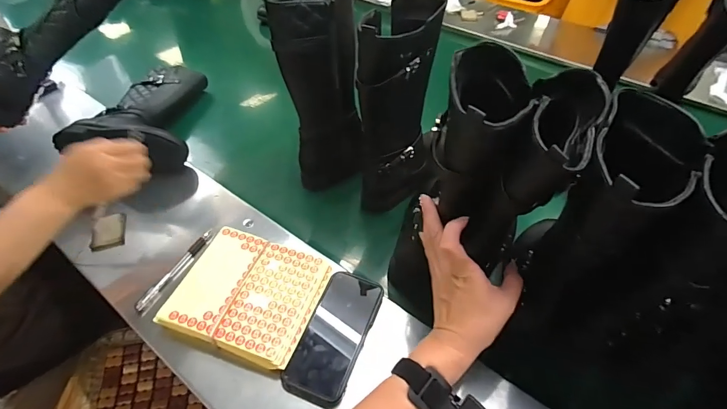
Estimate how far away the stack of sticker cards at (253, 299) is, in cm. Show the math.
Edges: (189, 269), (310, 320)
Actual size parallel to the image plane ≈ 17.8 cm
Size in the image = sqrt((310 - 189)^2 + (320 - 269)^2) = 131 px
Focal length ≈ 380 px
Depth = focal length * actual size / size in the image = 380 * 17.8 / 131 = 51.6 cm
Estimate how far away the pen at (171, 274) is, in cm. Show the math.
Edges: (212, 229), (136, 312)
Actual size parallel to the image plane ≈ 16.5 cm
Size in the image = sqrt((212 - 136)^2 + (312 - 229)^2) = 113 px
Depth = focal length * actual size / size in the image = 380 * 16.5 / 113 = 55.5 cm
